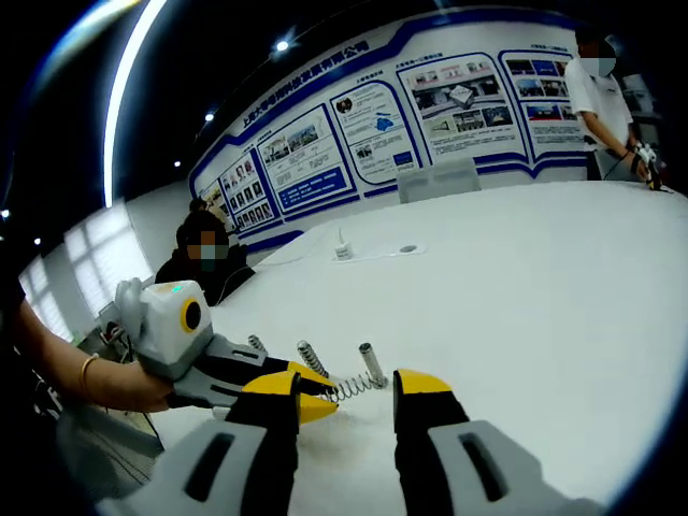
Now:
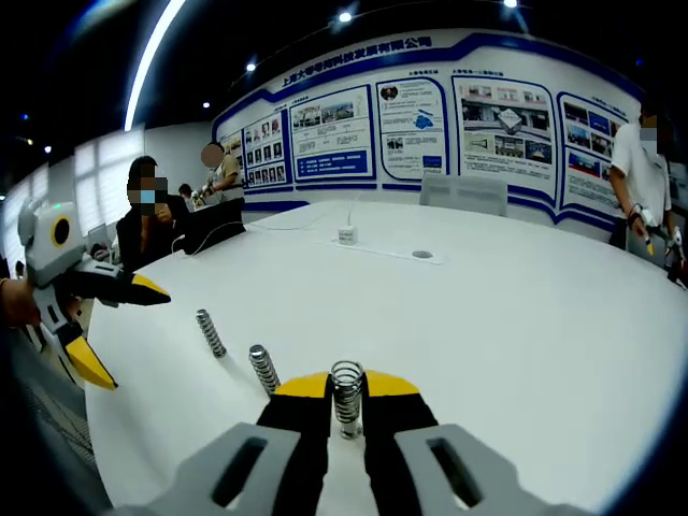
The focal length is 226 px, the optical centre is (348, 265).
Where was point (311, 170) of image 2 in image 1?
[294, 199]
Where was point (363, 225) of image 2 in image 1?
[355, 238]
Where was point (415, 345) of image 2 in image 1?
[413, 317]
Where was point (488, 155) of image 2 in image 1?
[452, 135]
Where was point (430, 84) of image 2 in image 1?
[379, 86]
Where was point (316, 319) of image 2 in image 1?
[337, 321]
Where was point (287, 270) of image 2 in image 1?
[303, 293]
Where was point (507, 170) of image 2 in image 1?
[474, 143]
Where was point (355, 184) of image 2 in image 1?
[339, 201]
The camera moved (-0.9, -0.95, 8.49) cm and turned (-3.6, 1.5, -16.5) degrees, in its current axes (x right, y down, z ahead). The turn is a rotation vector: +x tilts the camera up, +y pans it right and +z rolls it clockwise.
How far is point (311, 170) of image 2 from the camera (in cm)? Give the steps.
Match in image 1: (294, 199)
Lens distortion: too large to triangulate
Depth ≈ 264.6 cm
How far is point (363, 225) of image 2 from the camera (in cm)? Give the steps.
Match in image 1: (355, 238)
Lens distortion: small
Corrected for the turn = (355, 238) rotated by (3.6, -1.5, 16.5) degrees = (359, 226)
Disparity in x = 359 - 363 = -4 px, too small to triangulate
Depth ≈ 67.3 cm
